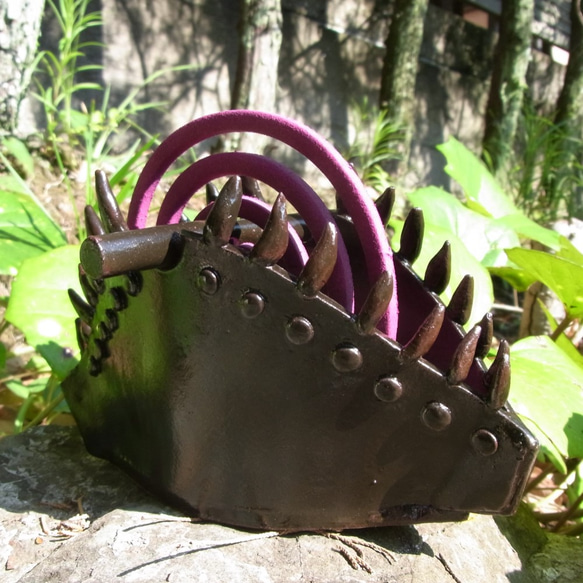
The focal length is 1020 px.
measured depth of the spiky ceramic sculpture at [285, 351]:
47.2 cm
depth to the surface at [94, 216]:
51.2 cm
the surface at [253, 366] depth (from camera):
47.9 cm
